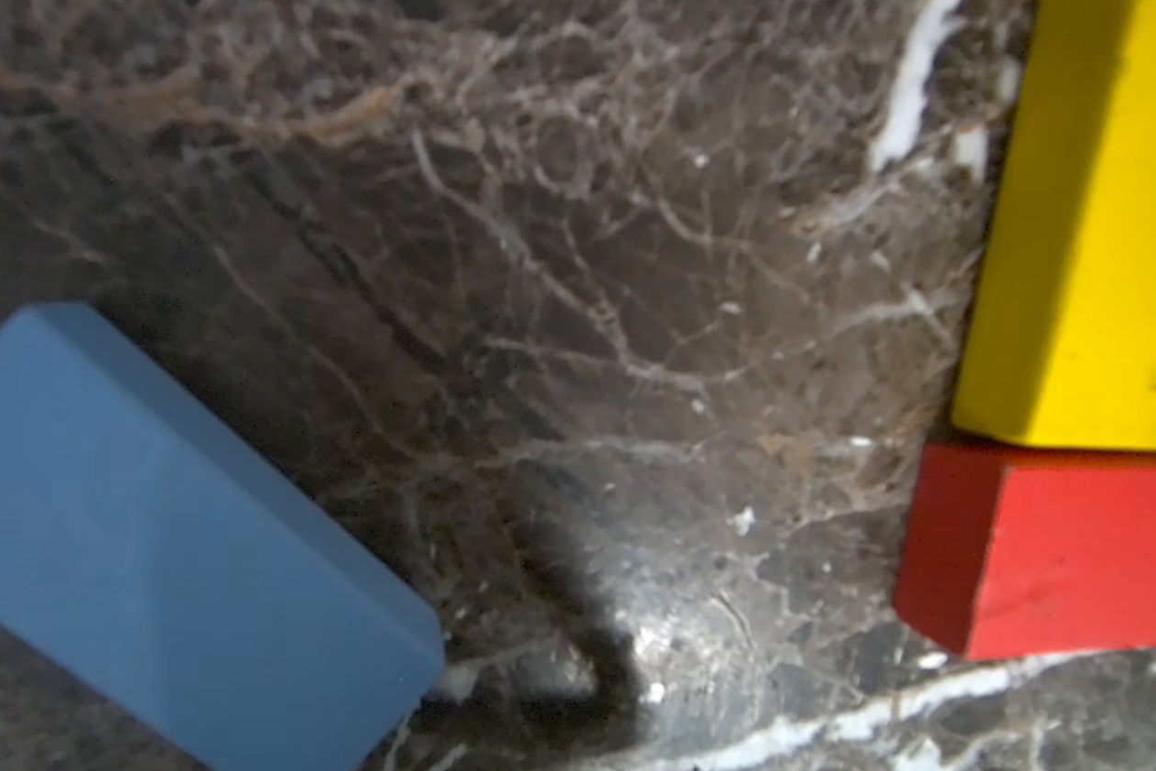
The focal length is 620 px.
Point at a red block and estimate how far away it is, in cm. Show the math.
Position in the image: (1061, 550)
Endpoints: (1100, 648), (1104, 453)
Apparent size = sqrt((1104 - 1100)^2 + (648 - 453)^2) = 195 px
True size ≈ 3.0 cm
Distance = focal length * true size / apparent size = 620 * 3.0 / 195 = 9.5 cm
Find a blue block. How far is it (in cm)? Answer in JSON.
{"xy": [72, 497], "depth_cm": 6.7}
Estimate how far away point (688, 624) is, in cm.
10.2
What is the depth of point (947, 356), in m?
0.099
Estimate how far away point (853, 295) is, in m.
0.094
